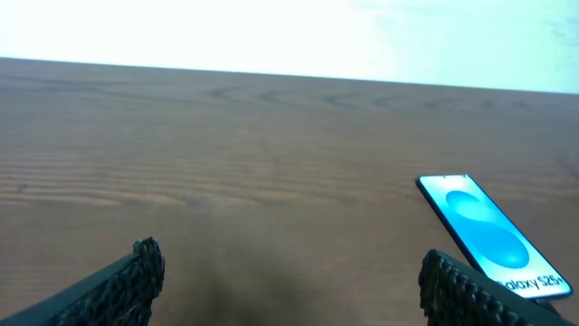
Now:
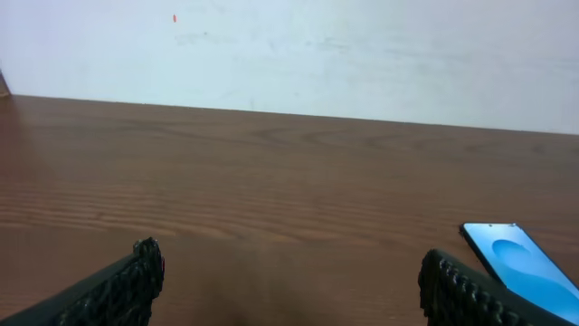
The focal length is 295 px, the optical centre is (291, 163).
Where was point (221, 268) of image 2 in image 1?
[171, 236]
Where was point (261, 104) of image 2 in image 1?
[213, 61]
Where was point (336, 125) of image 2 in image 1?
[293, 84]
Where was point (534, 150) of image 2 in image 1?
[483, 107]
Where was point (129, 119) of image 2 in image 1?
[56, 79]
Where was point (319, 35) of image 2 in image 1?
out of view
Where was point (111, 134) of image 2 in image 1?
[33, 96]
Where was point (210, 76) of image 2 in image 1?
[151, 28]
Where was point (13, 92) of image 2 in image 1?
out of view
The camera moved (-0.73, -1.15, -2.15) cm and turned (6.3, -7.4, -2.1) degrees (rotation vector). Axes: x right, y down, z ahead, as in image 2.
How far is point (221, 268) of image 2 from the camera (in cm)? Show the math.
In image 1: (171, 236)
Lens distortion: small
With the camera's turn undone = (171, 236) rotated by (-6.3, 7.4, 2.1) degrees = (207, 264)
Disparity in x = 207 − 221 = -14 px
Pixels from centre = 207 − 291 = -84 px
Depth = (focal length × move right − pixels from centre × move ahead) / disparity = (295 × (-0.73) − (-84) × (-2.15)) / (-14) = (-215.35 − 180.6) / (-14) = -395.95 / (-14) = 28.3 cm
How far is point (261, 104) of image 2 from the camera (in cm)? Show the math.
In image 1: (213, 61)
Lens distortion: small
With the camera's turn undone = (213, 61) rotated by (-6.3, 7.4, 2.1) degrees = (257, 96)
Disparity in y = 96 − 104 = -8 px, too small to triangulate
Depth ≈ 60.7 cm
